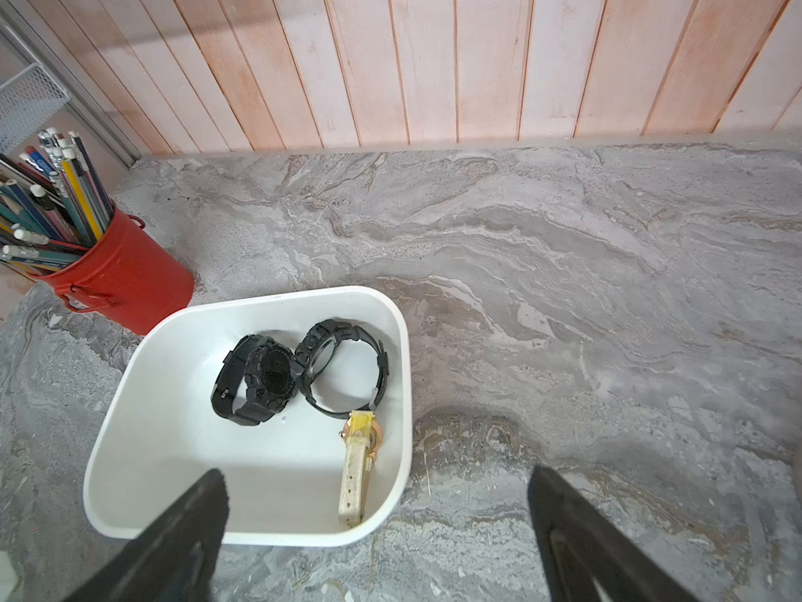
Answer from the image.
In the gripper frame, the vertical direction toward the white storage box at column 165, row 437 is down.
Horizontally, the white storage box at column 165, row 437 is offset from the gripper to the left.
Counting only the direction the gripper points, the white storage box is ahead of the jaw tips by 15.6 centimeters.
